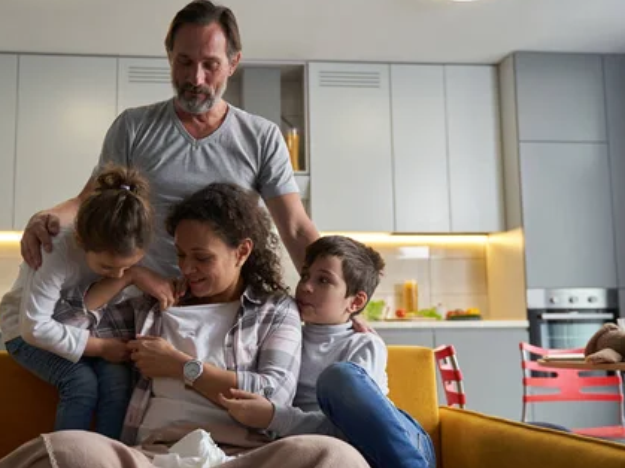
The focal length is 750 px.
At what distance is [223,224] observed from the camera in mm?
1683

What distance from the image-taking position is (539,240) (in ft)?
15.5

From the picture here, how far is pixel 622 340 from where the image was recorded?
269cm

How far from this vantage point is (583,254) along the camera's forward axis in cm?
476

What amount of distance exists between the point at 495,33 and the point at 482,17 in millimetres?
274

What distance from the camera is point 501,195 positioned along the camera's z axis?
4.97m

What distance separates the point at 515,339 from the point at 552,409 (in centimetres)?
46

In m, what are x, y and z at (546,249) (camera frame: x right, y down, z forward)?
(1.43, 0.10, 4.71)

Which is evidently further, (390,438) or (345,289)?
(345,289)

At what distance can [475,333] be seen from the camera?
4.47 meters

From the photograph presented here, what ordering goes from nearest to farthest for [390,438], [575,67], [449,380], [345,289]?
[390,438]
[345,289]
[449,380]
[575,67]

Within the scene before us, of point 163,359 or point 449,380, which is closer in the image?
point 163,359

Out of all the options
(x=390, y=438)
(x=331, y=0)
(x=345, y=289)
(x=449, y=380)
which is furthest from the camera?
(x=331, y=0)

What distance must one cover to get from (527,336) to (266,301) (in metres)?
3.17

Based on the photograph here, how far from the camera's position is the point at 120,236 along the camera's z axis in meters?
1.62

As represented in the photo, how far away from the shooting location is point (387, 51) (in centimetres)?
479

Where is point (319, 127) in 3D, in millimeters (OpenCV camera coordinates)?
(45, -678, 4823)

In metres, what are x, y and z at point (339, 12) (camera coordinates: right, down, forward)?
(0.15, -1.22, 4.20)

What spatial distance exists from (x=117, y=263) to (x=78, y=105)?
10.6ft

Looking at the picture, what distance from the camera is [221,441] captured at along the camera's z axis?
154 centimetres

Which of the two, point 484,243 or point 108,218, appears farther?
point 484,243

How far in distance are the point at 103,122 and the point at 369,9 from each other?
1.75m

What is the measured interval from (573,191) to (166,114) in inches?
136
